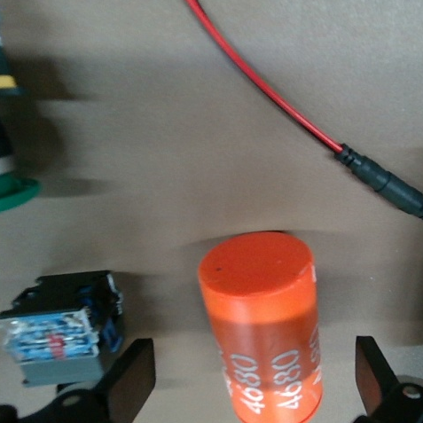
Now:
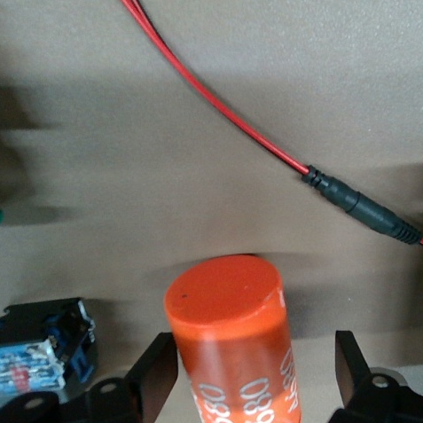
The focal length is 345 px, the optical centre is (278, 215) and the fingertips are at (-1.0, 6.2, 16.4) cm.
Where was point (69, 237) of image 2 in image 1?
[102, 210]
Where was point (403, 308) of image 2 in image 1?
out of view
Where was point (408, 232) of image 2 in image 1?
out of view
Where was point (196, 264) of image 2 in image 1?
[228, 239]
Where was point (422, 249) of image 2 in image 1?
out of view
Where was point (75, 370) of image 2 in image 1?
[106, 340]
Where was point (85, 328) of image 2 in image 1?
[114, 300]
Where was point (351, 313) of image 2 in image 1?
[372, 292]
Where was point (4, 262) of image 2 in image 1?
[37, 233]
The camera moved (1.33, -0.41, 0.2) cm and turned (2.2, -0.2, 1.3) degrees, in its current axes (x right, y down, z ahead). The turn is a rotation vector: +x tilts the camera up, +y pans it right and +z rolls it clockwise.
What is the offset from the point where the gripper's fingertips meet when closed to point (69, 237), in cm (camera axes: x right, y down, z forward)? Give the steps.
In image 1: (102, 210)
Lens distortion: small
Corrected for the turn = (102, 210) rotated by (-2.2, 0.2, -1.3) degrees = (104, 227)
Disparity in x = 104 − 69 = 35 px
Pixels from centre = 104 − 278 = -174 px
Depth = (focal length × move right − pixels from centre × move ahead) / disparity = (345 × 1.33 − (-174) × 0.2) / 35 = (458.85 − (-34.8)) / 35 = 493.65 / 35 = 14.1 cm
Right of the camera = (x − centre x) × depth / focal length = (69 − 278) × 14.1 / 345 = -8.5 cm
Down from the camera = (y − centre y) × depth / focal length = (237 − 215) × 14.1 / 345 = 0.9 cm
From the fingertips = (right, down, depth) − fingertips = (-8.5, 0.9, 14.1) − (-1.0, 6.2, 16.4) = (-7.5, -5.3, -2.3) cm
Between the fingers? no
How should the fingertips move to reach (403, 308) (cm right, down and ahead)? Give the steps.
In image 1: out of view, so can't triangulate
Depth by eye ≈ 17.5 cm
Right of the camera = (x − centre x) × depth / focal length = (403 − 278) × 17.5 / 345 = 6.3 cm
Down from the camera = (y − centre y) × depth / focal length = (308 − 215) × 17.5 / 345 = 4.7 cm
From the fingertips = (right, down, depth) − fingertips = (6.3, 4.7, 17.5) − (-1.0, 6.2, 16.4) = (7.3, -1.5, 1.1) cm
Between the fingers? no
